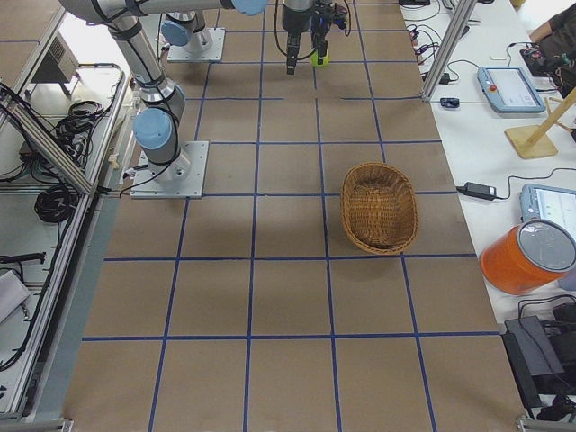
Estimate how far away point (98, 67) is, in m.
2.514
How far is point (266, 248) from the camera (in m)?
1.082
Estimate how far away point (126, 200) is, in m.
1.177
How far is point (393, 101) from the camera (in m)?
1.407
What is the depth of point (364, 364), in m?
0.910
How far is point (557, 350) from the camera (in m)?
0.907
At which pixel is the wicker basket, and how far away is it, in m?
(379, 205), 1.136 m
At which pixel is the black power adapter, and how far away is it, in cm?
(470, 189), 125.9 cm
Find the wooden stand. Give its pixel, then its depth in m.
(530, 141), 1.371 m
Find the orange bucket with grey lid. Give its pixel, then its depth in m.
(529, 255), 0.923 m
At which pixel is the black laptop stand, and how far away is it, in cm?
(542, 354), 90.2 cm
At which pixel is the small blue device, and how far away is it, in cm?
(445, 102), 149.2 cm
